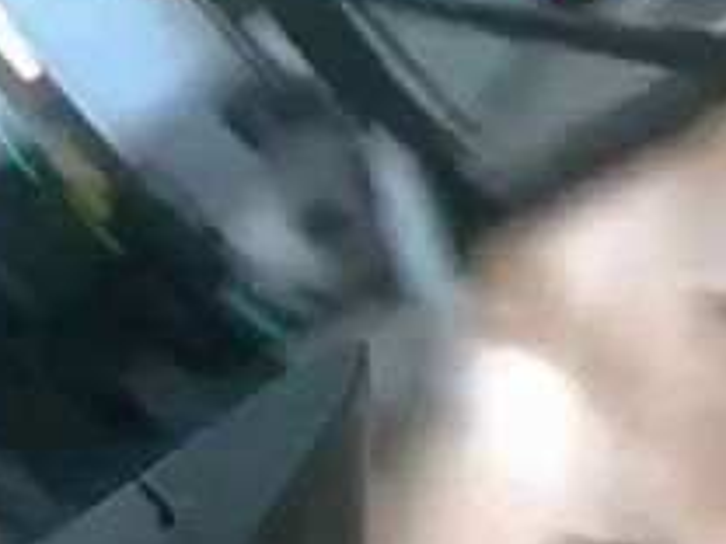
Give me the depth of pixel 640,378.
[a] 104.9 cm
[b] 52.3 cm
[c] 210.5 cm
[d] 422.4 cm
[b]

Give me the depth of pixel 92,535.
[a] 7.0 cm
[b] 15.2 cm
[a]

Give me the depth of pixel 619,441.
[a] 103.5 cm
[b] 216.8 cm
[c] 49.4 cm
[d] 454.2 cm
[c]

Give me the depth of pixel 382,252.
[a] 989.0 cm
[b] 95.7 cm
[c] 454.0 cm
[d] 208.4 cm
[b]

Give me the depth of pixel 675,155.
[a] 154.2 cm
[b] 72.4 cm
[c] 34.0 cm
[b]

Give me the depth of pixel 619,462.
[a] 28.9 cm
[b] 48.1 cm
[b]

Are the camera and pixel 532,503 separated by more than 20 cm?
[a] No
[b] Yes
[b]

need distance pixel 92,535 to pixel 619,441
[a] 31.4 cm
[b] 44.6 cm
[b]

